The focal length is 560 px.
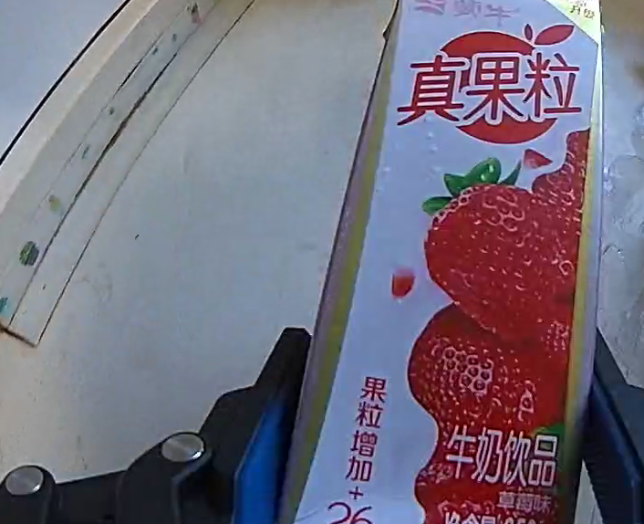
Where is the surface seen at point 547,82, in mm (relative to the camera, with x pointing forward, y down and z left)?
(107, -37, -47)

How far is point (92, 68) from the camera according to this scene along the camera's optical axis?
224mm

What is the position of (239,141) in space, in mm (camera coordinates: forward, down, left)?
(251, -53, 38)

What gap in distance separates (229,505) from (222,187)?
182 millimetres

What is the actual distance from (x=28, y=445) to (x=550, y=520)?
0.195 metres

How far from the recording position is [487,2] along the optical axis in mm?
115

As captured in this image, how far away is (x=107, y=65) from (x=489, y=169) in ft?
0.636

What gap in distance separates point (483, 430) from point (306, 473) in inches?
1.17

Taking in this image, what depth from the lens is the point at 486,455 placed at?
0.285ft

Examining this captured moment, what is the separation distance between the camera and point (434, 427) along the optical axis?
0.289ft

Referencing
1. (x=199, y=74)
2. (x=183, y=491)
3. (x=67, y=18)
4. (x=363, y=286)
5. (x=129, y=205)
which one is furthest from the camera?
(x=199, y=74)

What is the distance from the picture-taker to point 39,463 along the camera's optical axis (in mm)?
193

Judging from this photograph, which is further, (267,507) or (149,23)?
(149,23)

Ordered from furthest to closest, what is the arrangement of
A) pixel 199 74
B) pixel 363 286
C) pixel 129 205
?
pixel 199 74 → pixel 129 205 → pixel 363 286

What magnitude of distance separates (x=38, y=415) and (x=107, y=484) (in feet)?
0.490

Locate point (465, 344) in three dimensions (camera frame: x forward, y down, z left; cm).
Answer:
(9.1, 1.4, -2.3)

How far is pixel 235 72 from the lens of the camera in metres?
0.269

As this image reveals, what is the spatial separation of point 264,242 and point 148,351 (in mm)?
65

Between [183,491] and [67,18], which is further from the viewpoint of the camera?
[67,18]

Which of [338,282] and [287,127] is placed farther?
[287,127]

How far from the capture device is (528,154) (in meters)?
0.102

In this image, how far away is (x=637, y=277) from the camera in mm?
207

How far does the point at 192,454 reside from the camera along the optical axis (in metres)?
0.079
